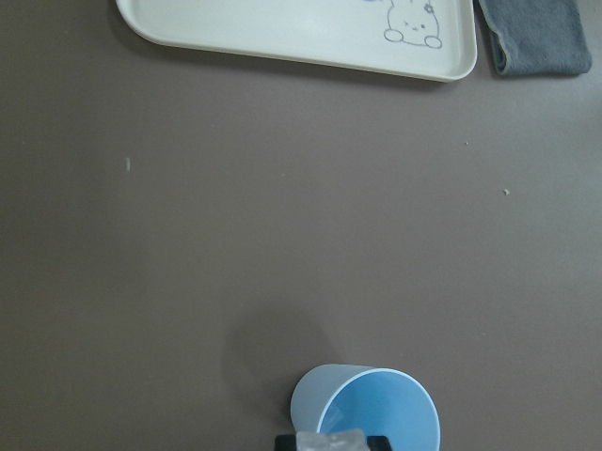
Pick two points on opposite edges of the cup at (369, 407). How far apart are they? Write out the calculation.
Real size ≈ 9.7 cm
Edges: (290, 399), (437, 414)
Apparent size = √((437 - 290)² + (414 - 399)²) = 148 px
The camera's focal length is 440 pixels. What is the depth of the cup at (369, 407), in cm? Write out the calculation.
Depth = focal length × real size / apparent size = 440 × 9.7 / 148 = 28.8 cm
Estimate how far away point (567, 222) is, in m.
0.419
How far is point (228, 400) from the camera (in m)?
0.296
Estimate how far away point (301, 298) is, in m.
0.323
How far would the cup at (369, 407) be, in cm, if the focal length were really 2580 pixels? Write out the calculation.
Depth = focal length × real size / apparent size = 2580 × 9.7 / 148 = 169.1 cm
